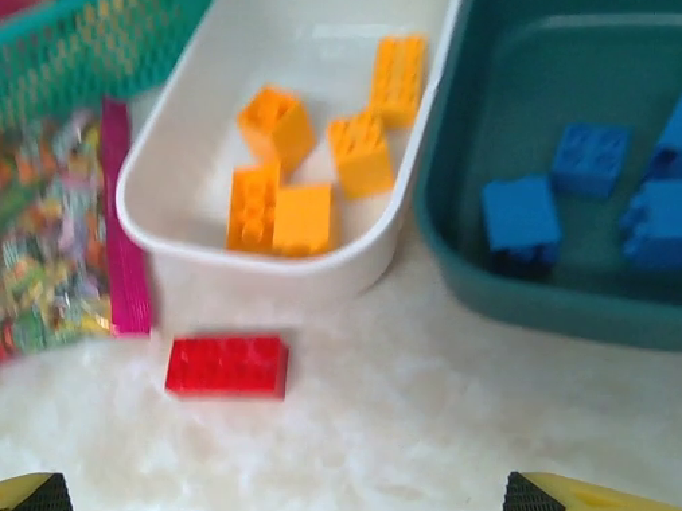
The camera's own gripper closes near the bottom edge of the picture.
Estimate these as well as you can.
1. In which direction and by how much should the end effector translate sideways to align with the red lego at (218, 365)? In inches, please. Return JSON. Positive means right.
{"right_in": -1.4}
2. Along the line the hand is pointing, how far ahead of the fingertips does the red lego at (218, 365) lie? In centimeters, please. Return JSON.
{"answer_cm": 17.4}
